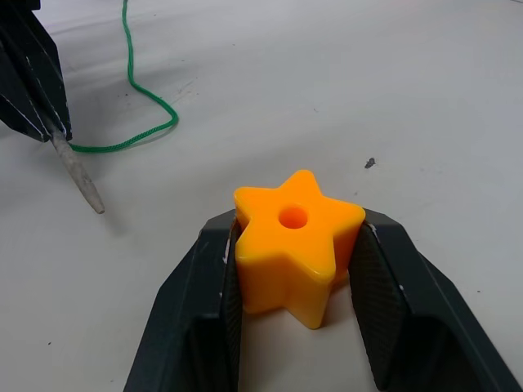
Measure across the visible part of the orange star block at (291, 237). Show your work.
Actual size ≈ 4.1 cm
Edge pixels: (273, 310), (308, 170)
Size in pixels = √((308 − 273)² + (310 − 170)²) = 144 px
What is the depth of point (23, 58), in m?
0.112
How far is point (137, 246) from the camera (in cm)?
10.3
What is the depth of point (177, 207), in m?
0.114
